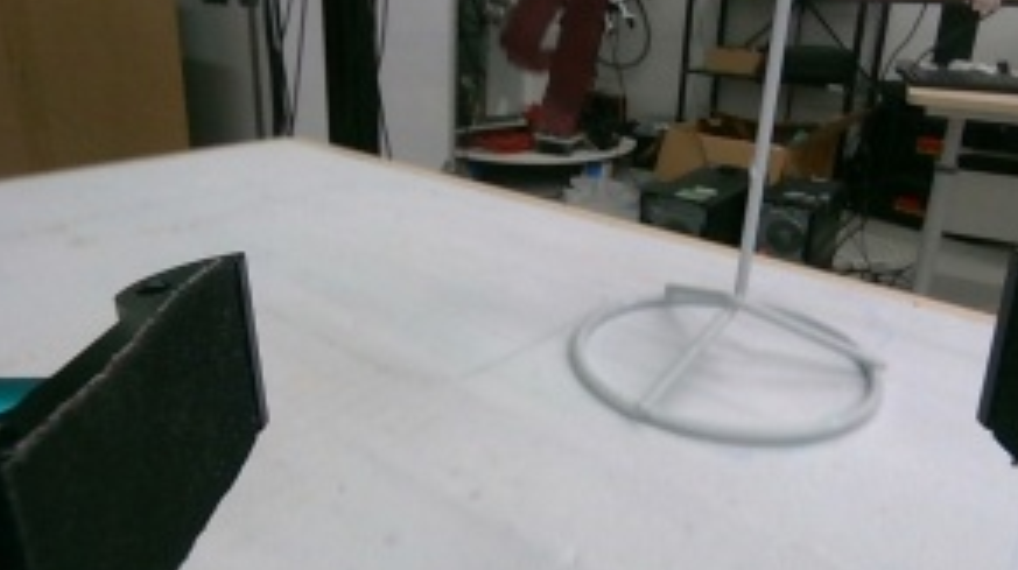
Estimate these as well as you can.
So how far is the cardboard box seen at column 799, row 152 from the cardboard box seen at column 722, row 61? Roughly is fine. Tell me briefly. Estimated: 777 millimeters.
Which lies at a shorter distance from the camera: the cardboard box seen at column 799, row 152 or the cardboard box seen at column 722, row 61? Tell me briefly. That's the cardboard box seen at column 799, row 152.
